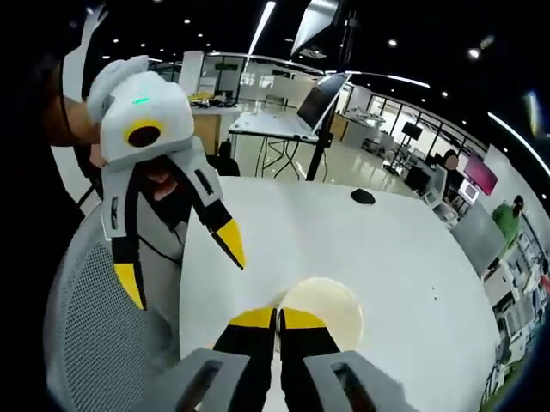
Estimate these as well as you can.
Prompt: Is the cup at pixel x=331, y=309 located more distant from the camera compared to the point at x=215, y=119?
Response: no

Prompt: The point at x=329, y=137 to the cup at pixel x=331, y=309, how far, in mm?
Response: about 667 mm

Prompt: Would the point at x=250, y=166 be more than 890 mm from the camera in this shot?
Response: yes

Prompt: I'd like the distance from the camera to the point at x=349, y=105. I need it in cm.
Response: about 456.3 cm

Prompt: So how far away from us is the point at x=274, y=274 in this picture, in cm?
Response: about 31.8 cm

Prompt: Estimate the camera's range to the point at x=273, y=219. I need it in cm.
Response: about 42.8 cm

